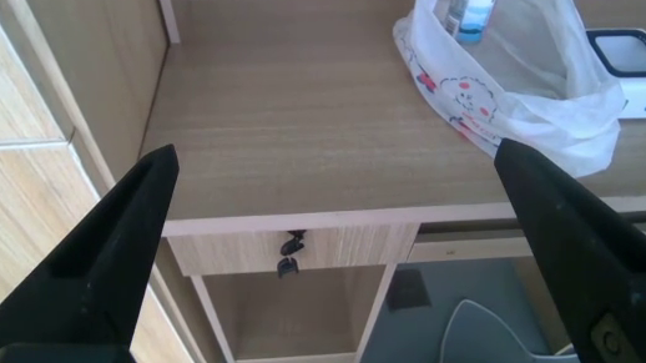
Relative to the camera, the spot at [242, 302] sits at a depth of 899 mm.
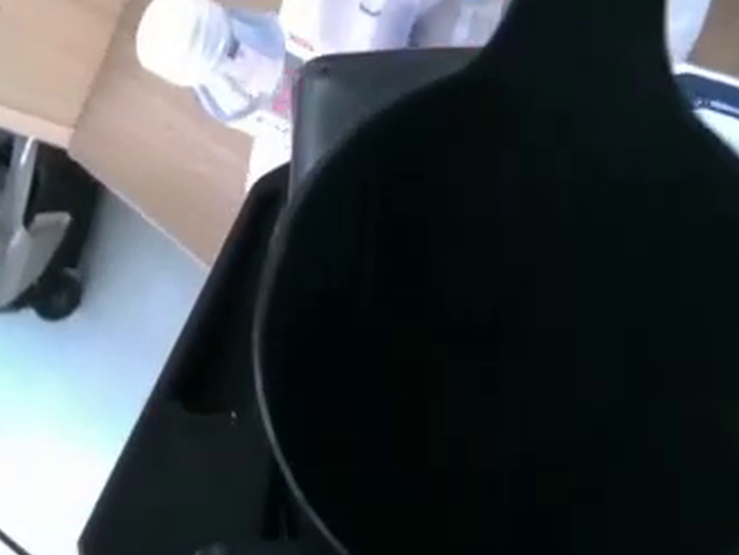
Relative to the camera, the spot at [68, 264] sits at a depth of 1702 mm.
